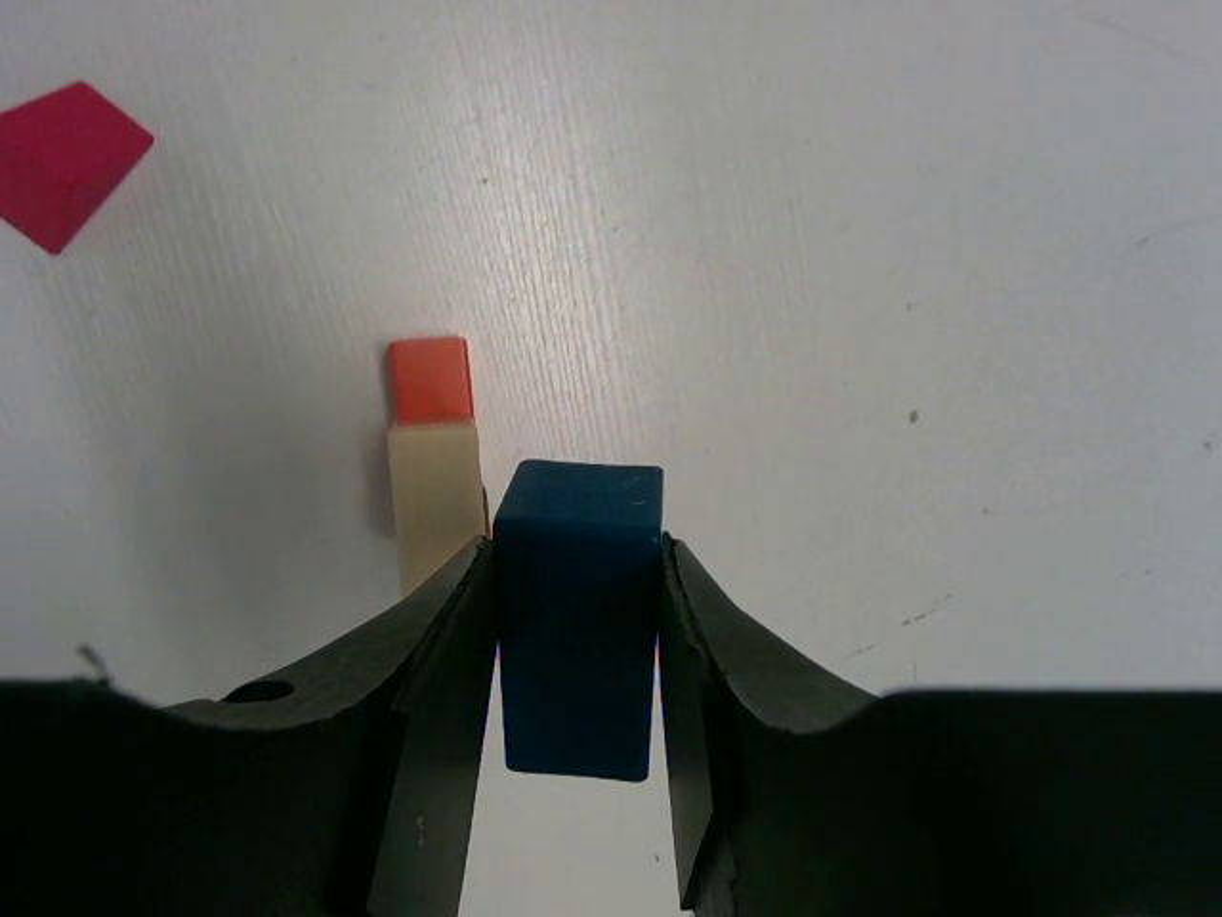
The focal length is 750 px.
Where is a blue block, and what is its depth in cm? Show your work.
Position in the image: (579, 631)
Endpoints: (570, 774), (581, 464)
Size in the image = √((581 − 570)² + (774 − 464)²) = 310 px
Real size ≈ 6.5 cm
Distance = focal length × real size ÷ size in the image = 750 × 6.5 ÷ 310 = 15.7 cm
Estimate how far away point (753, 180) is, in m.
0.337
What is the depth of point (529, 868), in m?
0.377
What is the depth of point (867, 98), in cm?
34.3
